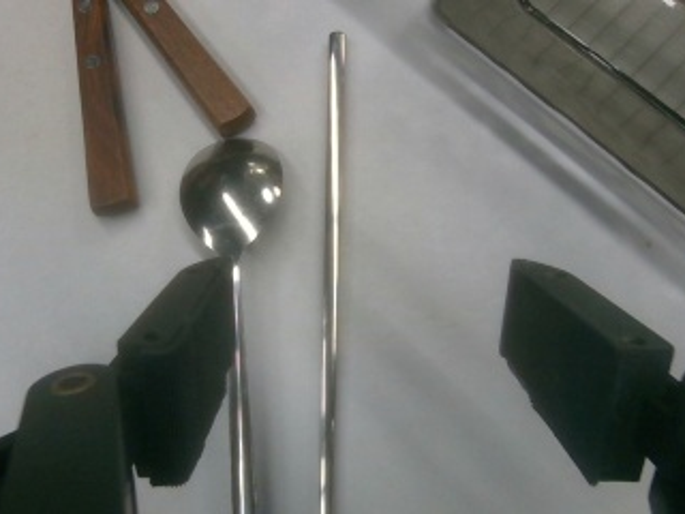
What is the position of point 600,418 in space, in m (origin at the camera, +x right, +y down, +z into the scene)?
(0.039, 0.025, 0.072)

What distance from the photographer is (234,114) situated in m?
0.170

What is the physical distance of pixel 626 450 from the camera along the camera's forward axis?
71mm

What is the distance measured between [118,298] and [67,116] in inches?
3.11

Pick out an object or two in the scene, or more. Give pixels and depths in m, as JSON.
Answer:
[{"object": "spoon", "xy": [232, 198], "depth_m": 0.162}, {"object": "mate", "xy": [332, 266], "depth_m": 0.168}]

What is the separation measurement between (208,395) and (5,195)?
148 mm

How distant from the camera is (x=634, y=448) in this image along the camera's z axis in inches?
2.80

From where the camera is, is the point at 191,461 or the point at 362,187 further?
the point at 362,187

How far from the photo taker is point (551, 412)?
85 millimetres

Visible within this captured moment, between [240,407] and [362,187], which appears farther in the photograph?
[362,187]

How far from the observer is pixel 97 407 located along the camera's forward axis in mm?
60

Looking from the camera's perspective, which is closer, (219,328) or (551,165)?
(219,328)

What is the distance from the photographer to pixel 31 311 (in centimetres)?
16.3

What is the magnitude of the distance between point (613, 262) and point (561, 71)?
69 mm

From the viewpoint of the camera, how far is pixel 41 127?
0.592ft

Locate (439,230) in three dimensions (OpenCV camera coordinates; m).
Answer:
(0.035, -0.010, 0.171)

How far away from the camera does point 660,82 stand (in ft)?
0.587
